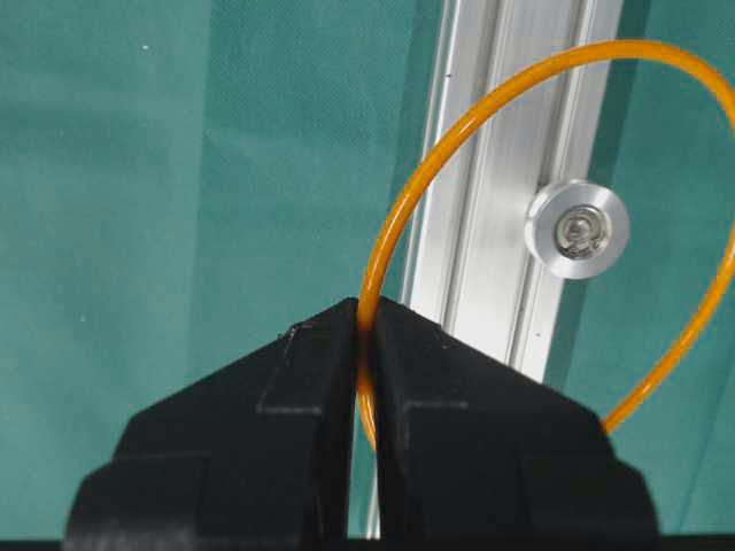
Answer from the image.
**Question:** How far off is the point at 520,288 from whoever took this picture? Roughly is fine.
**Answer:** Maybe 12 inches.

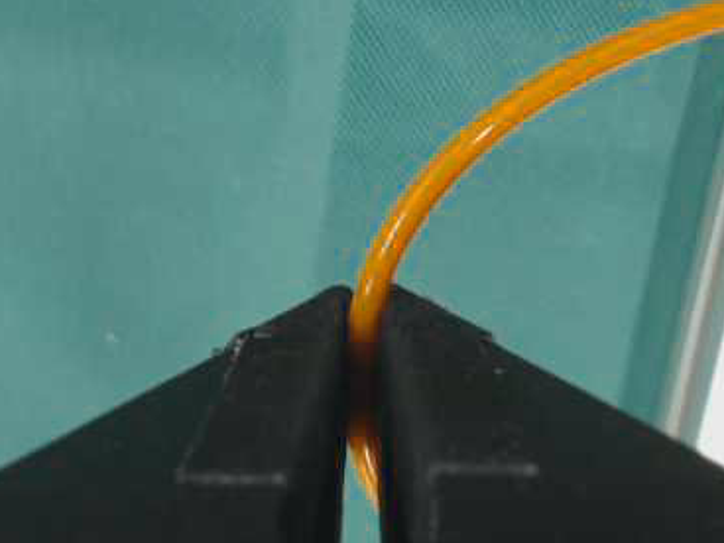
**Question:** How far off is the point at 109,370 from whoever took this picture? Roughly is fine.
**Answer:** Maybe 12 inches.

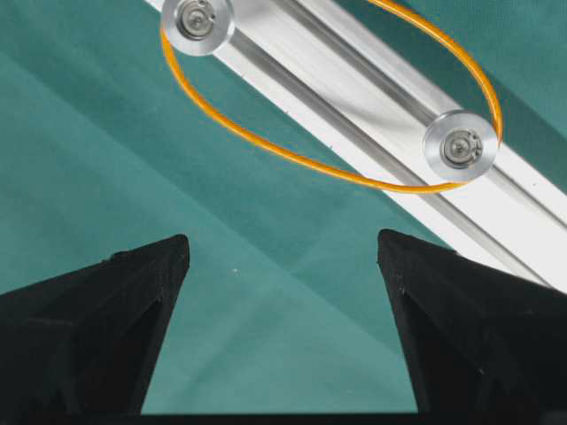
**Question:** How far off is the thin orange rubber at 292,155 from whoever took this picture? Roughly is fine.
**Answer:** Maybe 12 inches.

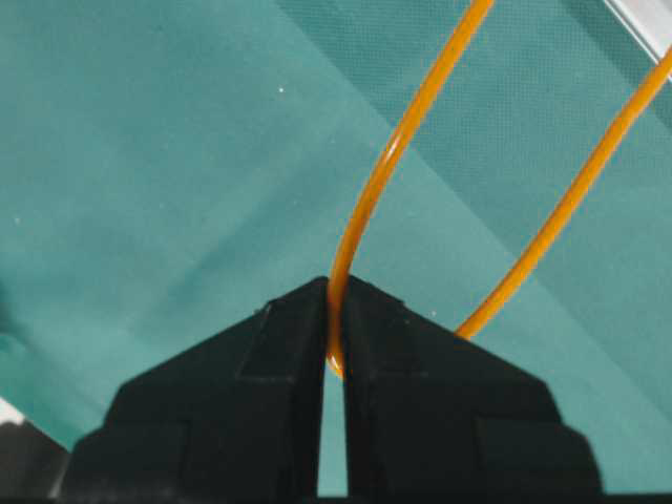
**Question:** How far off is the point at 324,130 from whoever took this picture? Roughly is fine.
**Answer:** Maybe 11 inches.

